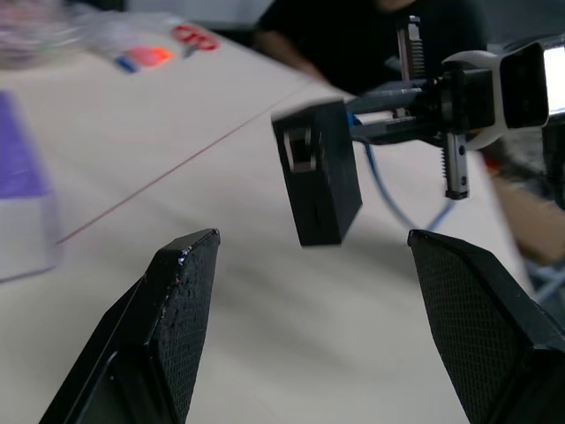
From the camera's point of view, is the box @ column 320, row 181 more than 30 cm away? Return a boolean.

False

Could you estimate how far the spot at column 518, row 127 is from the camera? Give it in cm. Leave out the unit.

19.2

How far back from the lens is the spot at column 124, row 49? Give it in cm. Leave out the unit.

49.1

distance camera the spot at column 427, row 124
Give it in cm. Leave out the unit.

21.1

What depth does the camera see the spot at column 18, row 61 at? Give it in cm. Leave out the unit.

38.4

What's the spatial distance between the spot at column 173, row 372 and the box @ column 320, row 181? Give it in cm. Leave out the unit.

9.3

